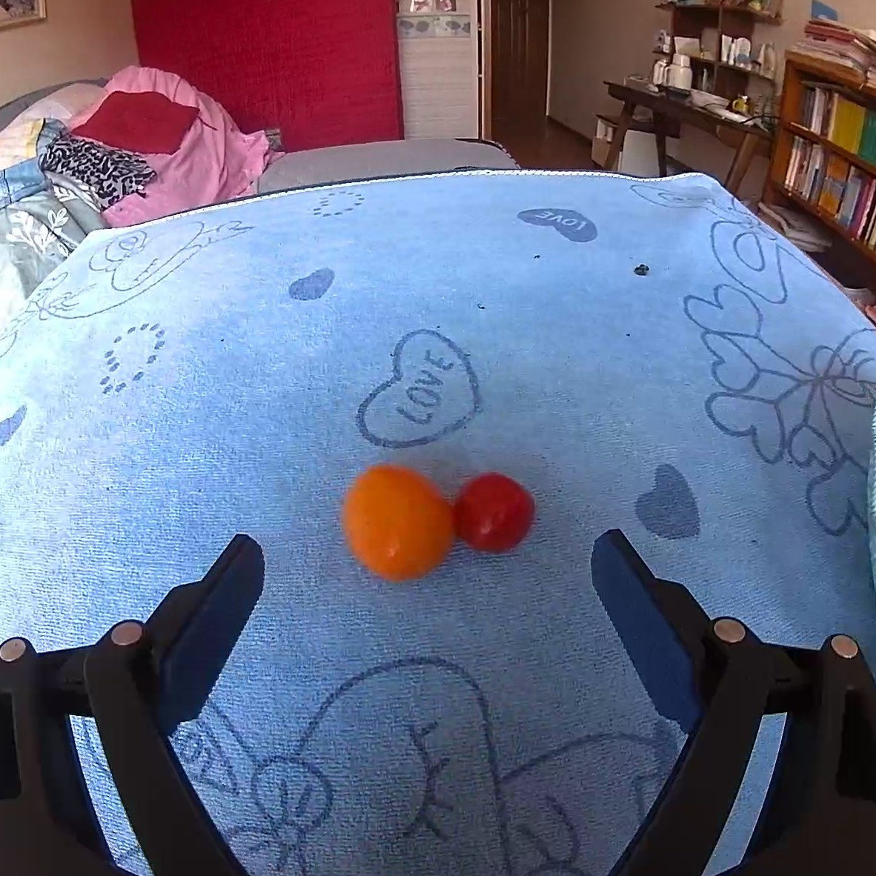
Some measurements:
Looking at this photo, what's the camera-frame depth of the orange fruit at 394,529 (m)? Roughly 0.143 m from the viewpoint.
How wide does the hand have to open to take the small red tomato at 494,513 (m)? Around 0.029 m across.
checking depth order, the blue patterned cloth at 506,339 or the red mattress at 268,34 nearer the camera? The blue patterned cloth sits closer.
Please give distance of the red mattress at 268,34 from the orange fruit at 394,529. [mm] It's about 3167 mm.
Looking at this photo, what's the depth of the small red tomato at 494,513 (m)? Looks like 0.151 m.
